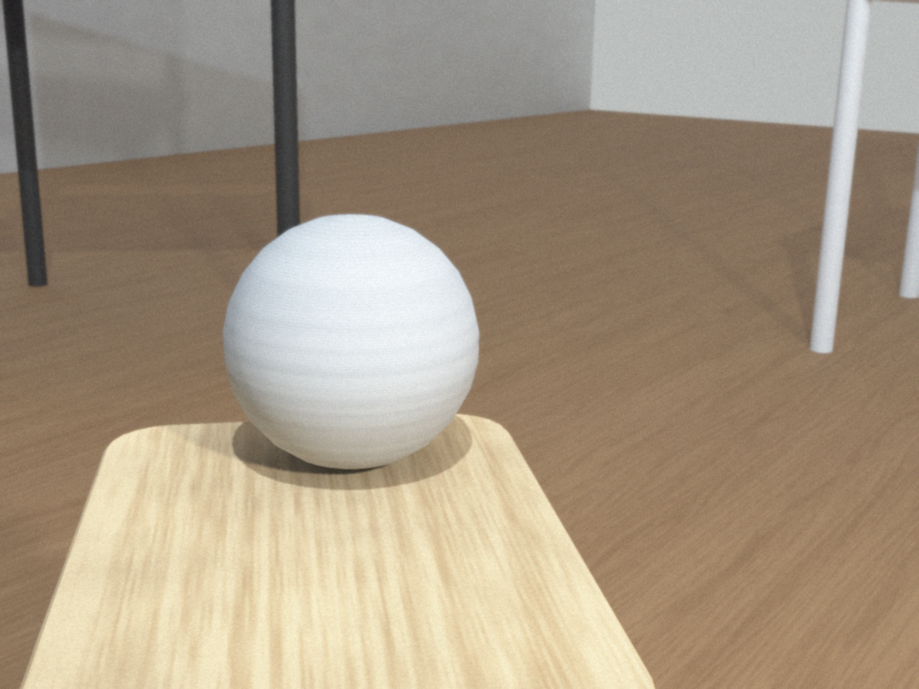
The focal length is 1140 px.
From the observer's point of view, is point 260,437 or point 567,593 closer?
point 567,593

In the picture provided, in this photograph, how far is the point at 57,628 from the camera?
0.732 feet

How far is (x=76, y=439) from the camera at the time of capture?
1115 mm

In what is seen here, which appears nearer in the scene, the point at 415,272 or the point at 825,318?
the point at 415,272

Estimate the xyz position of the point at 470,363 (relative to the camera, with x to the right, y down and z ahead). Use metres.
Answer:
(0.003, 0.005, 0.289)

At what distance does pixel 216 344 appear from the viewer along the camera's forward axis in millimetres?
1434

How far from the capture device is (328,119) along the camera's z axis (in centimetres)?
375.7

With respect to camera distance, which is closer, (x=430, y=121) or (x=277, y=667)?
(x=277, y=667)

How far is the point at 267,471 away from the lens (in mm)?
301

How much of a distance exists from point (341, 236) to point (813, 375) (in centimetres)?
116.7

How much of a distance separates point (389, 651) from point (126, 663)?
49 mm

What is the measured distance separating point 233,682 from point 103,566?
0.057 meters

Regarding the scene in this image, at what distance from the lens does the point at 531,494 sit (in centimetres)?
28.9

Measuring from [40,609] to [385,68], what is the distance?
334.1 cm

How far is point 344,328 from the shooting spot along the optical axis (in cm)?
26.6

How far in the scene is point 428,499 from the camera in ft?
0.935

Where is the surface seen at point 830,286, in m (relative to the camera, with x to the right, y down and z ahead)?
(0.463, -0.072, 1.421)
